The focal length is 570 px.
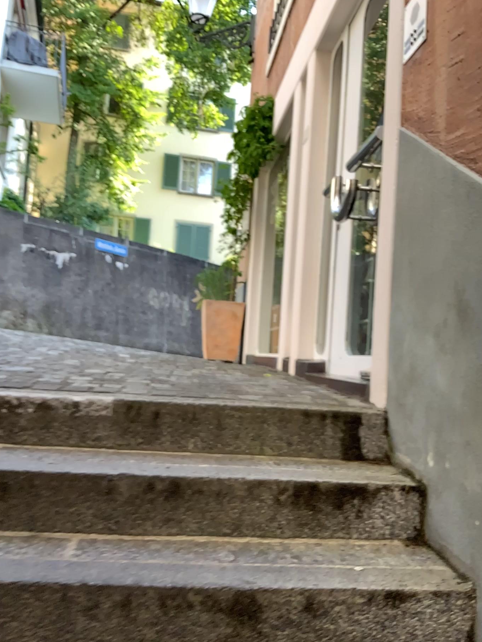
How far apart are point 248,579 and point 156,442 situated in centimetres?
65

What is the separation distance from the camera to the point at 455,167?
155cm

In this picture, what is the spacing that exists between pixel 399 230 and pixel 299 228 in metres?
2.09

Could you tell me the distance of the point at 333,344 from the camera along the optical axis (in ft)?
10.0

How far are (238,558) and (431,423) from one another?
2.09 ft

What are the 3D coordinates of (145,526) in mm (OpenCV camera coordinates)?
(-253, 548, 1513)

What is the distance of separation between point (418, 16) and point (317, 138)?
77.2 inches

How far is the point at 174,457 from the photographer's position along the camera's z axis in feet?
5.45

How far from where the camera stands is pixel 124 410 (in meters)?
1.83

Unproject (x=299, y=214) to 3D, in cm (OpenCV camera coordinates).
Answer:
(41, -74, 398)

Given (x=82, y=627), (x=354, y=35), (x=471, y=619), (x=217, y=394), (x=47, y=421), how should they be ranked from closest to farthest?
(x=82, y=627) < (x=471, y=619) < (x=47, y=421) < (x=217, y=394) < (x=354, y=35)

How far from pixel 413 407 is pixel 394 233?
605 millimetres

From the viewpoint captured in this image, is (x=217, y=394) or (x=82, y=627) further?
(x=217, y=394)

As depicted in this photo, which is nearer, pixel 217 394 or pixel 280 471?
pixel 280 471

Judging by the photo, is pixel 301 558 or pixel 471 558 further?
pixel 301 558

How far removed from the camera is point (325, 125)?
3696 millimetres

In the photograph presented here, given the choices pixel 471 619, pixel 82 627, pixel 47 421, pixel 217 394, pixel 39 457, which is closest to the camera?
pixel 82 627

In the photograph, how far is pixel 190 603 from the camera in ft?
4.07

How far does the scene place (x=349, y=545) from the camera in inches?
59.6

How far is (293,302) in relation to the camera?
3.80m

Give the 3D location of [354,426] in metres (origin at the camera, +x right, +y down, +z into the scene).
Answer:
(0.38, 0.36, 1.92)

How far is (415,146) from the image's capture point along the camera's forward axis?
1.83 meters

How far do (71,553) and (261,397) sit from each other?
0.91 meters
